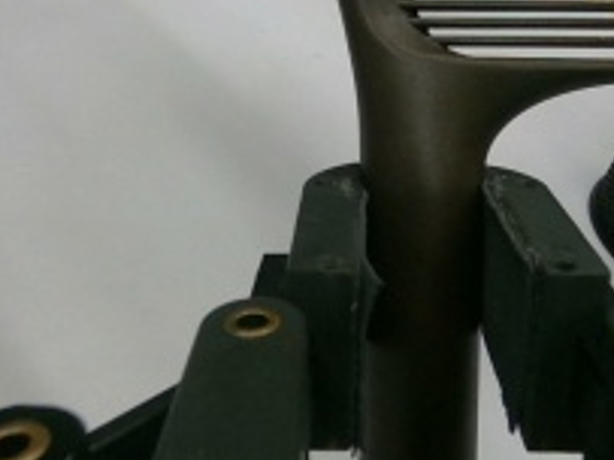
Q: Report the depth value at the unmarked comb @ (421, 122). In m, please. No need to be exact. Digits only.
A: 0.08
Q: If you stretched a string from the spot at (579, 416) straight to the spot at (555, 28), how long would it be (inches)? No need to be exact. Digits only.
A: 2
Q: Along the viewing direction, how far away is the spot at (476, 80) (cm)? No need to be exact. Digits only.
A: 8
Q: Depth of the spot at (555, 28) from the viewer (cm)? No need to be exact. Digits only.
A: 8
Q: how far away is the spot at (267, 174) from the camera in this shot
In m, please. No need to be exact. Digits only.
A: 0.26
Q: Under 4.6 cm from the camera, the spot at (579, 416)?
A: no
